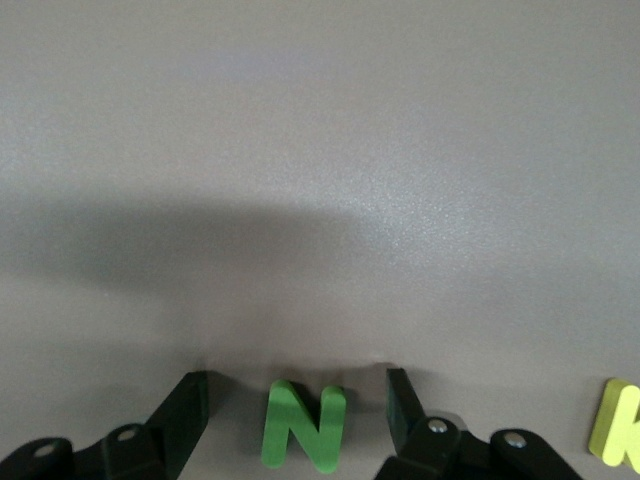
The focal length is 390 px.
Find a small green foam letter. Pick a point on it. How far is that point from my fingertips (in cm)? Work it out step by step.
Where the fingertips would meet: pixel (296, 382), depth ≈ 16.4 cm
Small green foam letter: pixel (287, 414), depth ≈ 14.4 cm
Ahead = object depth - fingertip depth = 14.4 - 16.4 = -2.0 cm
Right of the fingertips ≈ -0.2 cm
Down from the fingertips ≈ 0.5 cm
Straight-line distance = √(ahead² + right² + down²) = √((-2.0)² + (-0.2)² + 0.5²) = 2.1 cm
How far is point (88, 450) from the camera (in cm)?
10.8
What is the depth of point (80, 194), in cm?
14.3
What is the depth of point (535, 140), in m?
0.15
